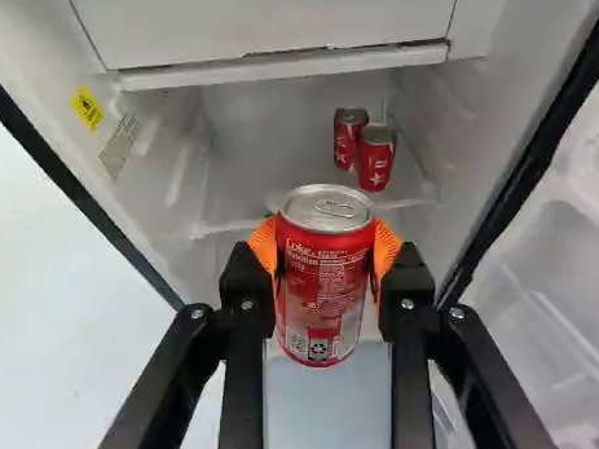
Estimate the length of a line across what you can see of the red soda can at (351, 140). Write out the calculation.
Real size ≈ 9.6 cm
Endpoints: (351, 108), (351, 166)
Apparent size = 166 - 108 = 58 px
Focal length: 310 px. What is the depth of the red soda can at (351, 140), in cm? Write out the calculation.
Depth = focal length * real size / apparent size = 310 * 9.6 / 58 = 51.3 cm
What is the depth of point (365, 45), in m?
0.312
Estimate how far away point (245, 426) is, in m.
0.086
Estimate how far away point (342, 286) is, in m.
0.175
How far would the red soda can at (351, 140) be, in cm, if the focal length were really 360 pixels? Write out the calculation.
Depth = focal length * real size / apparent size = 360 * 9.6 / 58 = 59.6 cm
